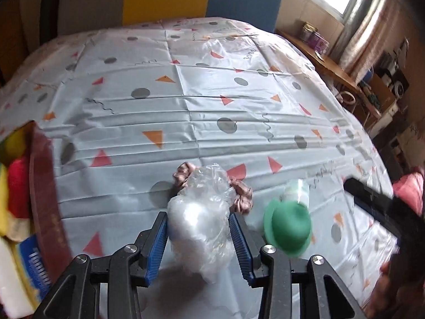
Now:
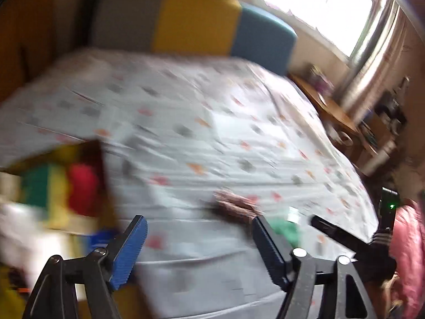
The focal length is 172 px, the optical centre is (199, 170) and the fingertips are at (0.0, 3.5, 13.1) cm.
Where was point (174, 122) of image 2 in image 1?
[133, 87]
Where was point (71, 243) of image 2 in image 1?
[12, 253]
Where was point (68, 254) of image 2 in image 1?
[12, 265]
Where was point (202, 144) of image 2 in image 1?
[167, 106]
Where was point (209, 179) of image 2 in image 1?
[173, 149]
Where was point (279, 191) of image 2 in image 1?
[276, 157]
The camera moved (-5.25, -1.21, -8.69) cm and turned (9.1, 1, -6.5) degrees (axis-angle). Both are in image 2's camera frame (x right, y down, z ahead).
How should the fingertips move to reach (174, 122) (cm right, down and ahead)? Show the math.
In image 1: (133, 87)
Lens distortion: too large to triangulate
Depth by eye ~ 35.1 cm
Right of the camera ~ -5.3 cm
Down from the camera ~ -10.1 cm
Offset = (right, down, depth) - fingertips = (-5.3, -10.1, 35.1) - (0.0, 3.5, 13.1) = (-5.3, -13.6, 22.0) cm
Would the fingertips close on that exact spot? no
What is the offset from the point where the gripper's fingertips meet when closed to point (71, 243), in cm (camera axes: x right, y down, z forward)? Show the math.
In image 1: (12, 253)
Lens distortion: too large to triangulate
Depth by eye ~ 15.4 cm
Right of the camera ~ -16.0 cm
Down from the camera ~ 9.1 cm
Offset = (right, down, depth) - fingertips = (-16.0, 9.1, 15.4) - (0.0, 3.5, 13.1) = (-16.0, 5.6, 2.3) cm
Would the fingertips close on that exact spot? no
